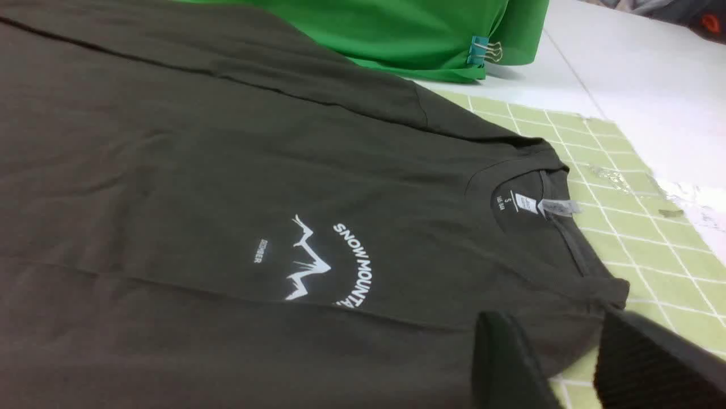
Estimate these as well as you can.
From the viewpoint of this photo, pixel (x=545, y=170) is 501 mm away.
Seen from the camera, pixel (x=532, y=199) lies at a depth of 459 mm.
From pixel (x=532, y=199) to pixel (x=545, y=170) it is 57 mm.
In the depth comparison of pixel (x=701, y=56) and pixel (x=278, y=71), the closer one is pixel (x=278, y=71).
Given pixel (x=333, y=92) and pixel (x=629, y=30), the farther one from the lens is pixel (x=629, y=30).
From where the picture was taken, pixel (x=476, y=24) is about 642 mm away.
